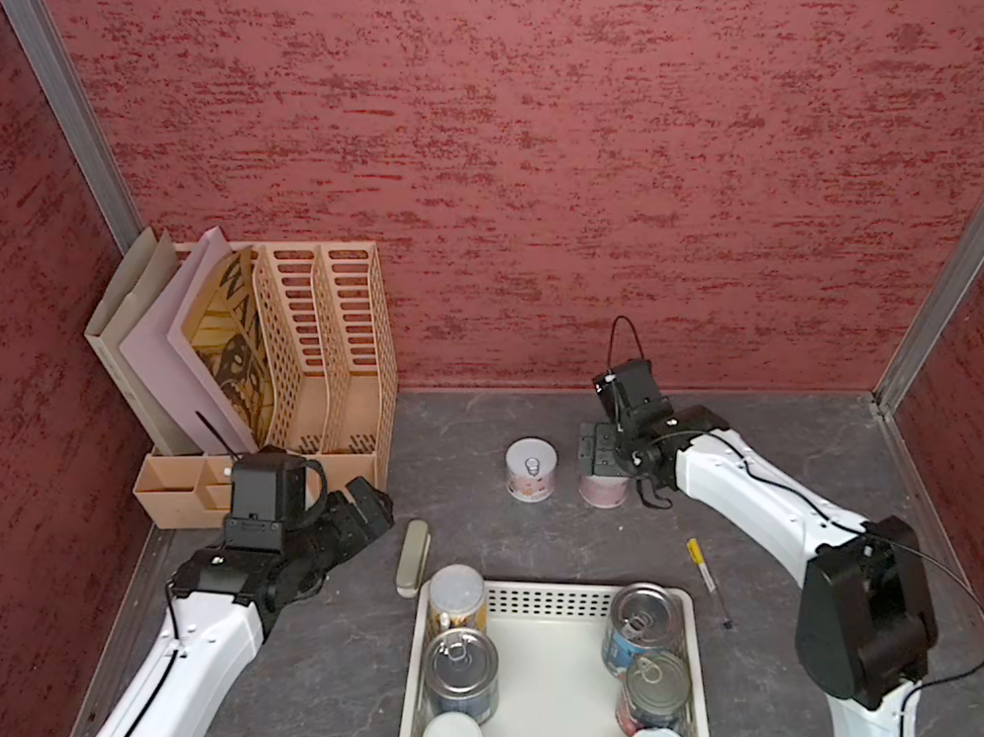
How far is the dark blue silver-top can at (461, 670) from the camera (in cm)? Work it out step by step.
True span ≈ 8.8 cm
Opposite edges: (461, 630), (461, 711)
Span in pixels = 711 - 630 = 81 px
Focal length ≈ 720 px
Distance = focal length × true span / span in pixels = 720 × 8.8 / 81 = 78.2 cm
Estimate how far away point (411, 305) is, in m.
1.128
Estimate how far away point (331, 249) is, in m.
1.048
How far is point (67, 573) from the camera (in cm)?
90.1
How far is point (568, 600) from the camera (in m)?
0.923
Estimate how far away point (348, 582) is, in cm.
100.4
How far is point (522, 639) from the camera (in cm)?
94.4
